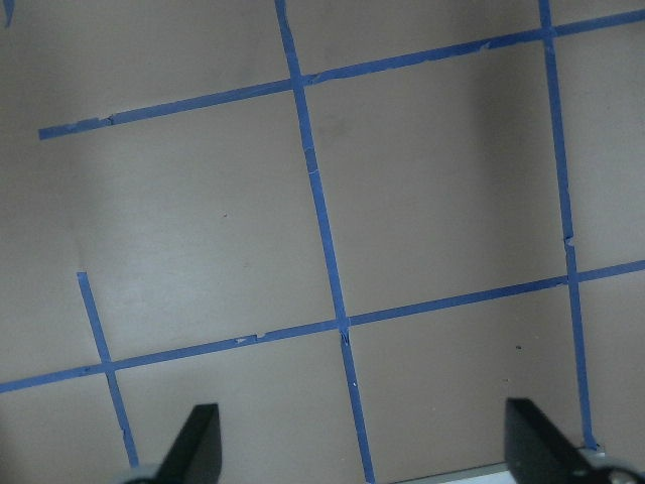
In camera coordinates, the point at (480,304) has a depth of 0.48m.
In this image, the depth of the point at (226,236) is roughly 0.46m.
The depth of the point at (28,444) is 0.50m.
The segment joining the point at (480,304) and the point at (421,230) has a length of 0.10m.
Measured point to point, the point at (13,210) and the point at (84,58) are 0.16m apart.
The estimated depth of the point at (233,329) from the camera is 0.48m.
